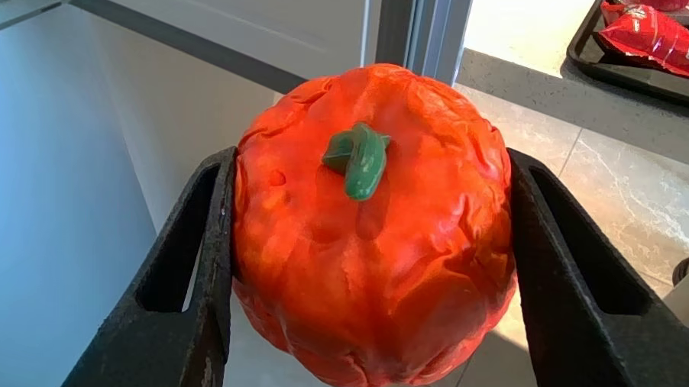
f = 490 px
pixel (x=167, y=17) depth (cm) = 48
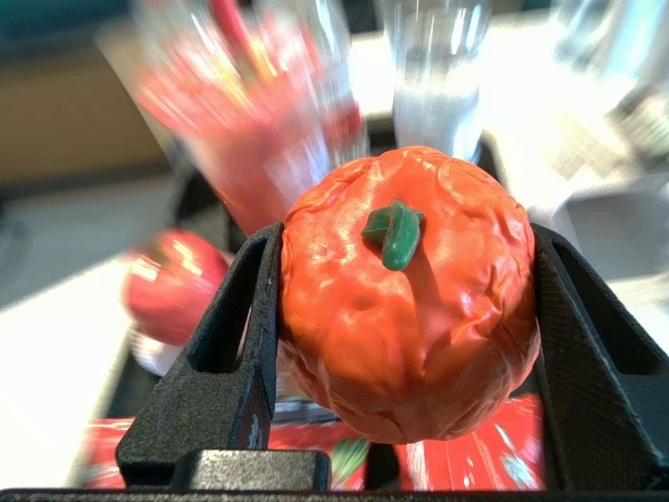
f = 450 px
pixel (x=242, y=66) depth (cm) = 25
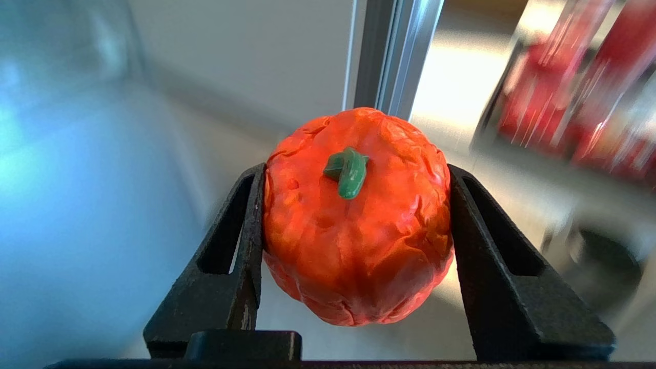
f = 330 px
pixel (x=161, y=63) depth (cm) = 45
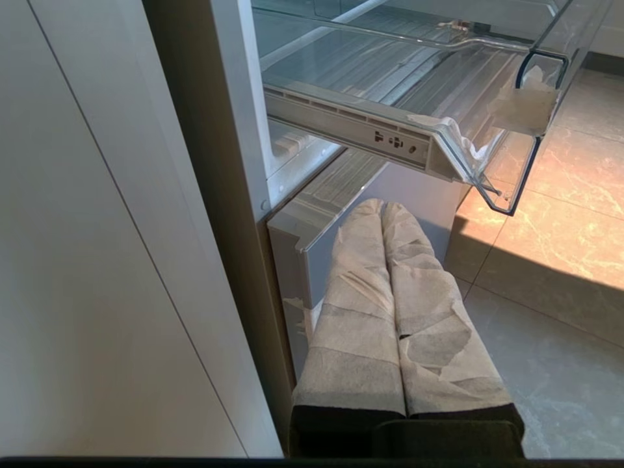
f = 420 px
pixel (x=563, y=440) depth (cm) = 101
